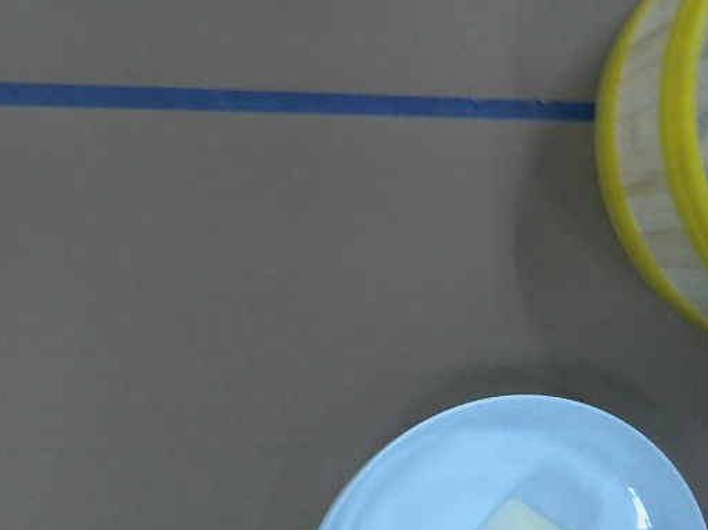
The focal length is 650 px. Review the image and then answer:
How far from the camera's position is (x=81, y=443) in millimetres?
281

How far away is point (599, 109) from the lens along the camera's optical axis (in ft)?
0.957

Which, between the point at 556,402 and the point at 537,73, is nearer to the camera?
the point at 556,402

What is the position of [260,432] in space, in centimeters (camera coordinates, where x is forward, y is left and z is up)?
(28.7, 4.1, -7.3)

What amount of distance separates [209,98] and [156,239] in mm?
66

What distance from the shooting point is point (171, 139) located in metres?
0.286

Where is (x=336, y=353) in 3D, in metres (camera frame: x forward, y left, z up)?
(0.291, 0.008, -0.039)

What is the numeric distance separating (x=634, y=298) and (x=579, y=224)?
0.146 ft

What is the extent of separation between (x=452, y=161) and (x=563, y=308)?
86 mm

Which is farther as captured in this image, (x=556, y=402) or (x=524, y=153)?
(x=524, y=153)

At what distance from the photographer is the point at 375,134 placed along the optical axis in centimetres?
29.3

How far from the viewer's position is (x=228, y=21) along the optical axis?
11.35 inches

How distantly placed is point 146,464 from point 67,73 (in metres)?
0.170

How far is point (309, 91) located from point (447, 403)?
154 millimetres

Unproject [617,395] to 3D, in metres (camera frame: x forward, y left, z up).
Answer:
(0.302, -0.125, -0.062)

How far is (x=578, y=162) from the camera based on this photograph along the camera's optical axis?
0.302m

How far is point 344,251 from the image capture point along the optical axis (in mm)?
292

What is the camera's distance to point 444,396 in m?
0.294

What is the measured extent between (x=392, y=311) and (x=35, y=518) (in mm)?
173

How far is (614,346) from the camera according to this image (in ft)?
0.992
